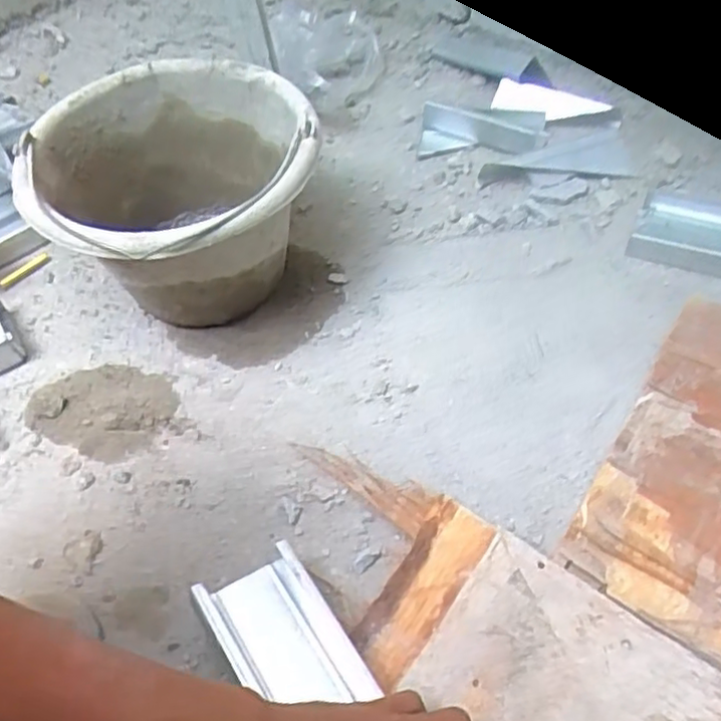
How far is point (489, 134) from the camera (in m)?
0.79
